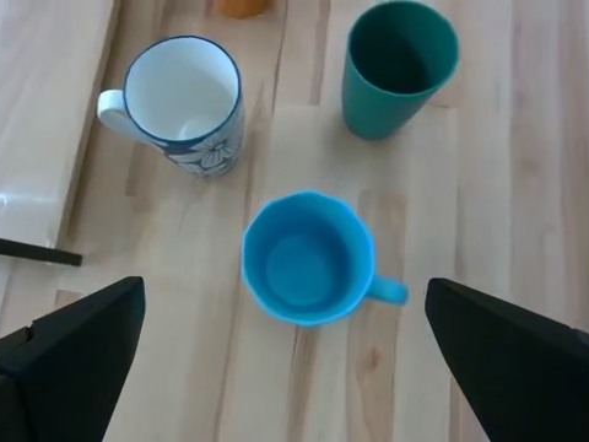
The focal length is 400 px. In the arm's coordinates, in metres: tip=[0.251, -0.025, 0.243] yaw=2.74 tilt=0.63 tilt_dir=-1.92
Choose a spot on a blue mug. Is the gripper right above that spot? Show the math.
Blue mug: pixel (309, 259)
Going straight down, the gripper lands at: (273, 325)
Error right in the picture: about 0.032 m
Error up in the picture: about 0.055 m
Picture right, in the arm's axes = (cos(yaw), sin(yaw)) = (cos(2.74), sin(2.74)) = (-0.920, 0.391)
Picture up, in the arm's axes = (-sin(yaw), cos(yaw)) = (-0.391, -0.920)
Move = error right * picture right + error up * picture up = 0.032 * (-0.920, 0.391) + 0.055 * (-0.391, -0.920) = (-0.051, -0.038) m
New position = tip + move = (0.251, -0.025) + (-0.051, -0.038) = (0.200, -0.063) m
Distance to move = sqrt((-0.051)^2 + (-0.038)^2) = 0.064 m
Lined up (within 0.02 m)? 0.064 >= 0.02, so no
